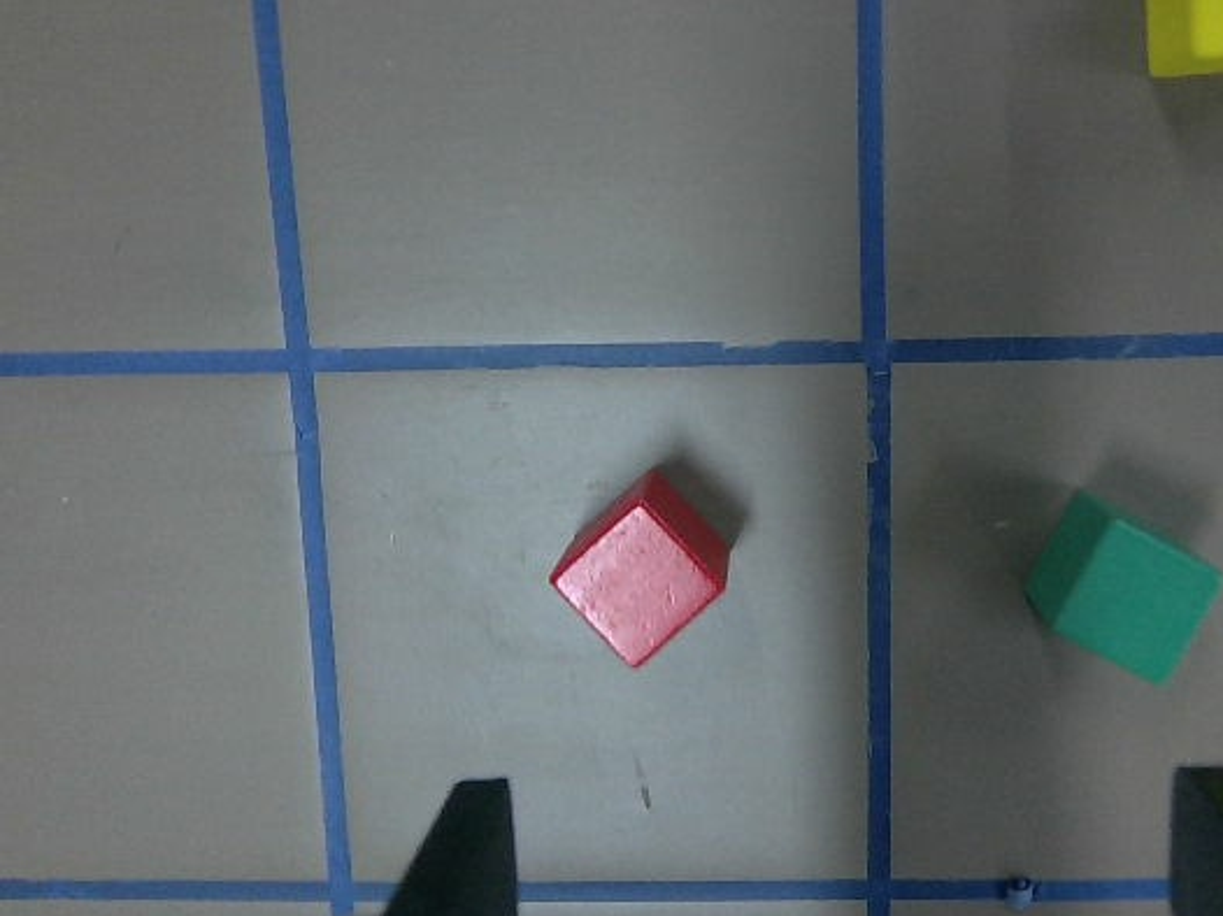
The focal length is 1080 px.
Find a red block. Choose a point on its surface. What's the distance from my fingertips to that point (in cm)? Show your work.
Where the fingertips would meet: pixel (833, 795), depth: about 16.0 cm
Red block: pixel (647, 566), depth: about 40.9 cm
Forward = object depth - fingertip depth = 40.9 - 16.0 = 24.9 cm
Right of the fingertips: about -5.1 cm
Down from the fingertips: about 0.2 cm
Total distance = sqrt(forward^2 + right^2 + down^2) = sqrt(24.9^2 + (-5.1)^2 + 0.2^2) = 25.4 cm
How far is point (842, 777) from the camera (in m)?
0.474
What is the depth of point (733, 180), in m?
0.435
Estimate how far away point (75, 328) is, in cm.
44.8
